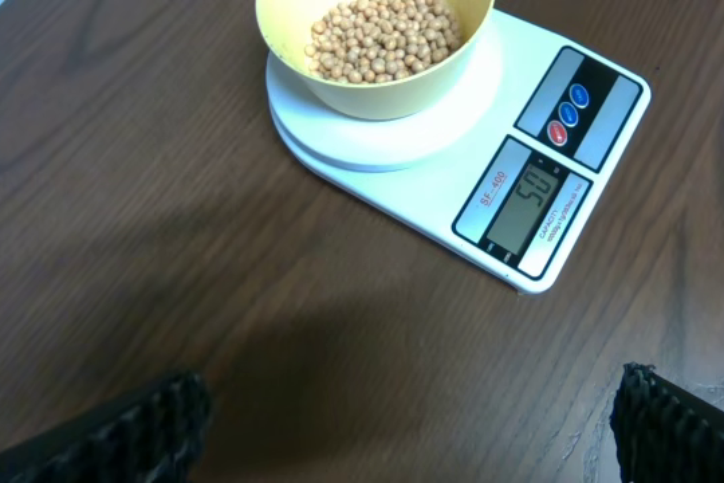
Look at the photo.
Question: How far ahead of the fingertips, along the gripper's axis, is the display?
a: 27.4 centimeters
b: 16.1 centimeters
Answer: b

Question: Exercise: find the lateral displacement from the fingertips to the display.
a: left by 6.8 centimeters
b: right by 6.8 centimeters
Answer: b

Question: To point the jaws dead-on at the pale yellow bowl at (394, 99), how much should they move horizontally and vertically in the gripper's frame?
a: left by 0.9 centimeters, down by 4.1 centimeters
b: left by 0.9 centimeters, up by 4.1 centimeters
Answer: b

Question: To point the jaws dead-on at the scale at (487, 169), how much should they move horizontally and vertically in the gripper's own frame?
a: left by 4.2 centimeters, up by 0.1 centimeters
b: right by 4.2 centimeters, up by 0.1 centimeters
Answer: b

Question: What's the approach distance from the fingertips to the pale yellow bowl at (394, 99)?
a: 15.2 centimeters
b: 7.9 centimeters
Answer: a

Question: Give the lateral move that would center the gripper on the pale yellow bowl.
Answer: left by 0.9 centimeters

